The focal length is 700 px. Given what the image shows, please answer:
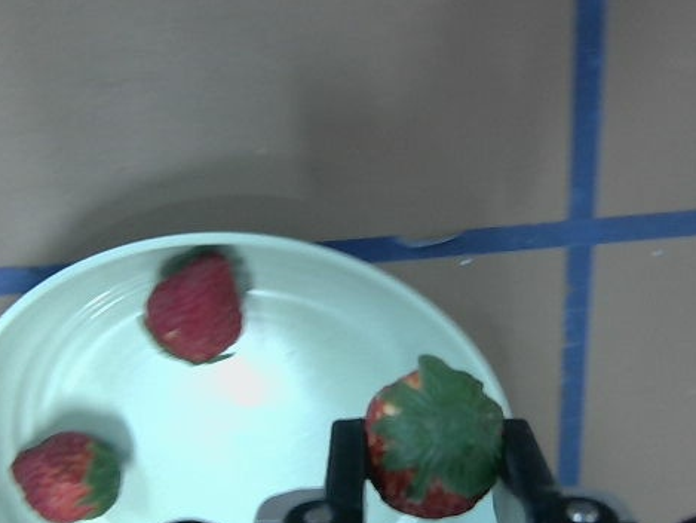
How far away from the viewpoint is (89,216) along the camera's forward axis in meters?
0.232

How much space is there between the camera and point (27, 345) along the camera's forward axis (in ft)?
0.756

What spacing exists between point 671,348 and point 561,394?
0.147ft

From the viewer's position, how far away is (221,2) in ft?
0.681

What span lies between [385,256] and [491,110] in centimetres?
6.0

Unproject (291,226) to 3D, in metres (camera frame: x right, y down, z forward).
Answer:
(-0.019, -0.012, 0.235)

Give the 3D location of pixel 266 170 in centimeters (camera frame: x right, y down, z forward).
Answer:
(-2.6, -2.9, 22.7)

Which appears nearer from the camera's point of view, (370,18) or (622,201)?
(370,18)

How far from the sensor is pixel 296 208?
0.763 feet

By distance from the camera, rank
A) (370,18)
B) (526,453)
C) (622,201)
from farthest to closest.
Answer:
(622,201) > (370,18) > (526,453)

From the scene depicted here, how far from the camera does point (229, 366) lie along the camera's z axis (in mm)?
250

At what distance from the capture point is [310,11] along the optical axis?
209 millimetres

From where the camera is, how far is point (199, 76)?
0.216m

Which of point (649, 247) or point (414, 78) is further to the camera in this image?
point (649, 247)

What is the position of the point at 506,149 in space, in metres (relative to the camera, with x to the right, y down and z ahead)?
(0.052, -0.037, 0.226)

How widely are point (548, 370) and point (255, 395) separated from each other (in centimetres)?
11.0

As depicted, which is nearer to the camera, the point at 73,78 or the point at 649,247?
the point at 73,78

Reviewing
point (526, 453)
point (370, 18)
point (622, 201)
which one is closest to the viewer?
point (526, 453)

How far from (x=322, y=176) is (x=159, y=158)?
52mm

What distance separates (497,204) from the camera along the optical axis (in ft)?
0.765

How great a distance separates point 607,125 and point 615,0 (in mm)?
38

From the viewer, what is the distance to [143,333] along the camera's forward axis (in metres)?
0.242
